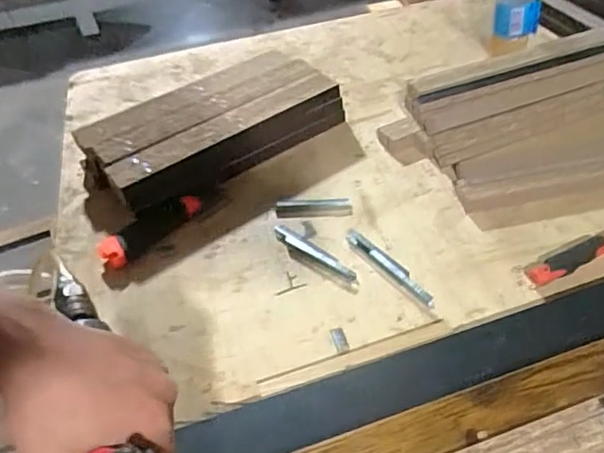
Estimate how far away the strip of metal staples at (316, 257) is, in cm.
61.6
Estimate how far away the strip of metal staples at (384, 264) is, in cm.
59.9
